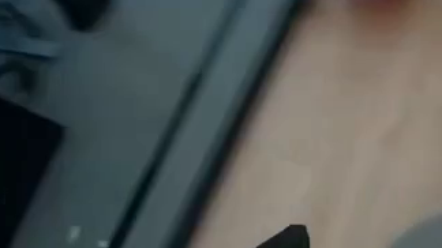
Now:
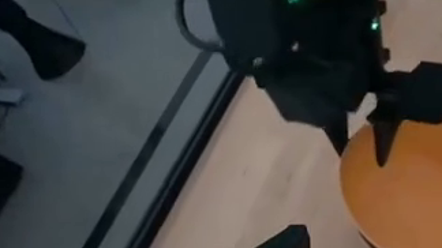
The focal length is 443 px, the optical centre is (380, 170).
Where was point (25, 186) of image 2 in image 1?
[67, 146]
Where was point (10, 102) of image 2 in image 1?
[45, 56]
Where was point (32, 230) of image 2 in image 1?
[77, 192]
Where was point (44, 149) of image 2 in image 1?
[82, 107]
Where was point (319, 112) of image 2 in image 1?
moved
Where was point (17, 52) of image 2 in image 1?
[48, 1]
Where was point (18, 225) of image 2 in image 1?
[64, 186]
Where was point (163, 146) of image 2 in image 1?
[197, 107]
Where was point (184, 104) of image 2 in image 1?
[217, 60]
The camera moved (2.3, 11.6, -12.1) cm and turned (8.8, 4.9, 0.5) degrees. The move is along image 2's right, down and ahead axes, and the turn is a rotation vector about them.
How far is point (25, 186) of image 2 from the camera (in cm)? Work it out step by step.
Same point in image 1: (67, 146)
Lens distortion: too large to triangulate
Depth by eye ≈ 183.9 cm
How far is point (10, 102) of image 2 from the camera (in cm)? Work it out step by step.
Same point in image 1: (45, 56)
Lens distortion: too large to triangulate
Depth by eye ≈ 213.9 cm
